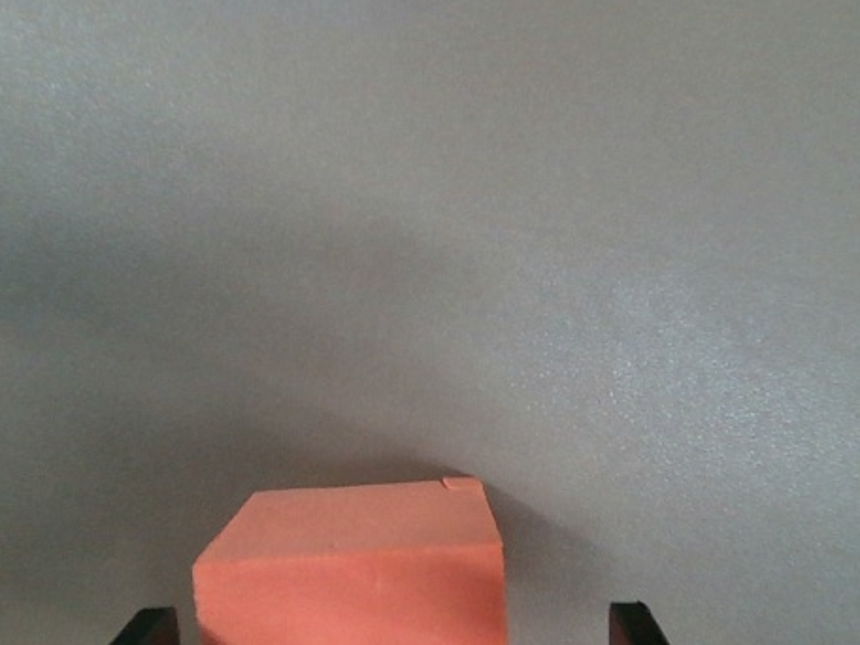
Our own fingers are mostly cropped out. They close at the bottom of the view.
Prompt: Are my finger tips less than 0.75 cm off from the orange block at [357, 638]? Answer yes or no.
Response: no

